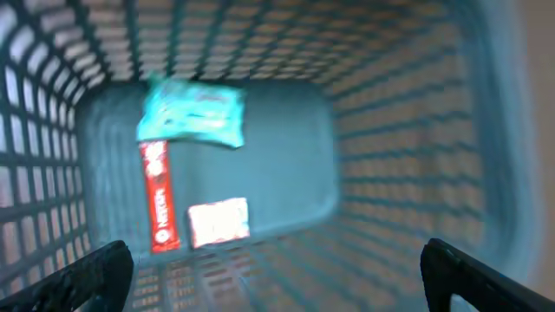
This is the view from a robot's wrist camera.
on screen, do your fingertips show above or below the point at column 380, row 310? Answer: Above.
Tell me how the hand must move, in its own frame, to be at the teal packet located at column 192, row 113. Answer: 10.6 centimetres to the left; 3.5 centimetres down; 26.7 centimetres forward.
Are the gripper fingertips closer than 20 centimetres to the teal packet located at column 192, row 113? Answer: Nope.
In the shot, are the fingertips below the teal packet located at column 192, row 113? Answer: Yep.
